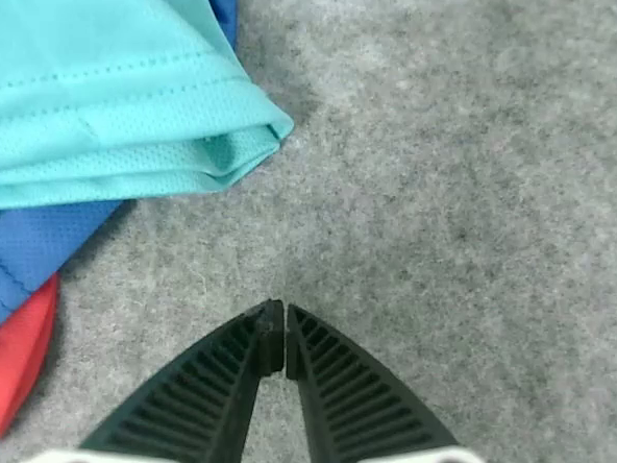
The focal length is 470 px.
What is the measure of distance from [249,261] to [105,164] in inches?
1.85

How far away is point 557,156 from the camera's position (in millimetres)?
136

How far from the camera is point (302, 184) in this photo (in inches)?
5.58

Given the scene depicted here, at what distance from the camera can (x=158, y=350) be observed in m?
0.140

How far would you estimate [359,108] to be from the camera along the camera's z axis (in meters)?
0.143

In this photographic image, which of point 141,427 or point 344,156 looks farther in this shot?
point 344,156

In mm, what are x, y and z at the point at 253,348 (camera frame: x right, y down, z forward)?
(-13, 27, 108)

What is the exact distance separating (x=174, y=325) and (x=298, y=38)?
95mm

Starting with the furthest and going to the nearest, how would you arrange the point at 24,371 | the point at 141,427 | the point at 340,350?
the point at 24,371 → the point at 340,350 → the point at 141,427

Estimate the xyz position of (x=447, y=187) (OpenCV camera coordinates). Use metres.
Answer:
(0.041, -0.013, 0.138)

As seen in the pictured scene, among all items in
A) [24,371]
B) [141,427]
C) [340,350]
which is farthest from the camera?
[24,371]

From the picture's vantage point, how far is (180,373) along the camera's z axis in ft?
0.316

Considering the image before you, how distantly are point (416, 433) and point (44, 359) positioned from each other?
116mm

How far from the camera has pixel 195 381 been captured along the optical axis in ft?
0.309

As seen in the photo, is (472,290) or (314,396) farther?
(472,290)

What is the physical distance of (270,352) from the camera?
0.116 m

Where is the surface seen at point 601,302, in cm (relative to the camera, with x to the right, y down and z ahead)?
(8.2, 2.0, 13.1)

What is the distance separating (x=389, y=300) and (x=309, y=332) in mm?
29

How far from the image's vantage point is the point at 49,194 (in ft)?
0.411

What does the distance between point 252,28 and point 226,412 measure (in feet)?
0.376

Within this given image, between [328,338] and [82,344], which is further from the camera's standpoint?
[82,344]

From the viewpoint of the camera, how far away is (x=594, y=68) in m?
0.138
